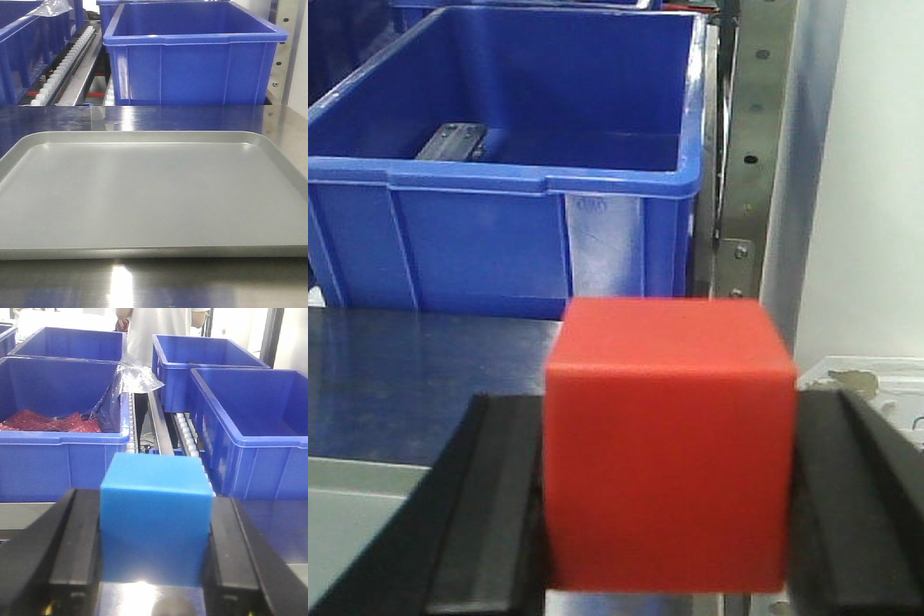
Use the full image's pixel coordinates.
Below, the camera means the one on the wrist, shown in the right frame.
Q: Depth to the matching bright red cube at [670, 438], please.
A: 9.0 centimetres
